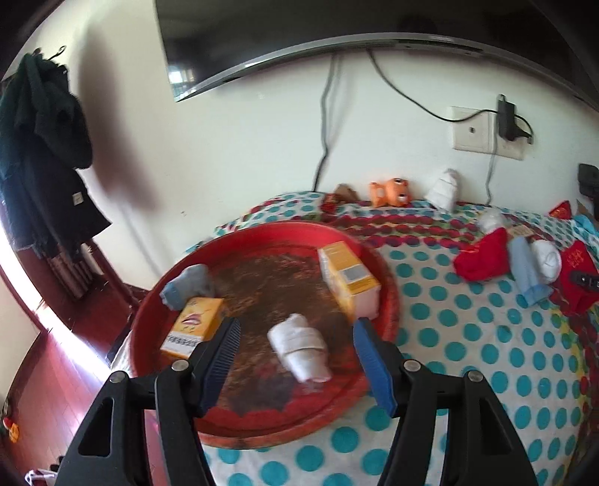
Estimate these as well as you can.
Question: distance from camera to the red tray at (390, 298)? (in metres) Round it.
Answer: approx. 0.21 m

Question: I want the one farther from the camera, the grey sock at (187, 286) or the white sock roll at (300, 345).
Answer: the grey sock

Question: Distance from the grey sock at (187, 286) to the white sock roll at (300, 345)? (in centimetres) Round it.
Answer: approx. 17 cm

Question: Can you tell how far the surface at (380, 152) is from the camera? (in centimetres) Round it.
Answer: approx. 39 cm

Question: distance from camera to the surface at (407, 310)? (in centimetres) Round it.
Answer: approx. 23 cm

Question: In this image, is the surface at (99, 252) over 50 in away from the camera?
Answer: no

